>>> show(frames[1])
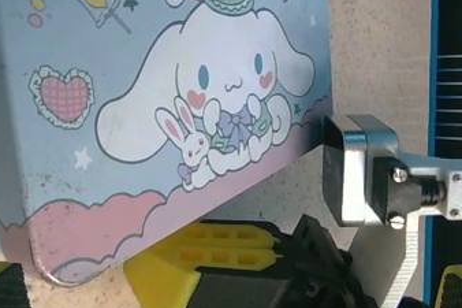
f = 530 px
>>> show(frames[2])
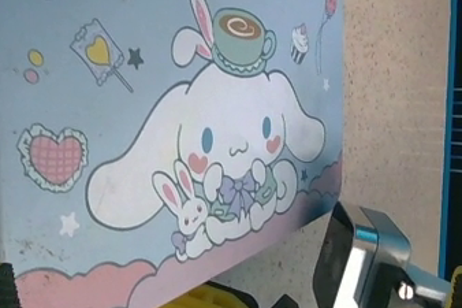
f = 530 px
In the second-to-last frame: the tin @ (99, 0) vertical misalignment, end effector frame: Up by 3.1 centimeters.
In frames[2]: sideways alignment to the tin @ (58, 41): Left by 4.0 centimeters.
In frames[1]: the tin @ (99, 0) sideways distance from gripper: Left by 3.5 centimeters.
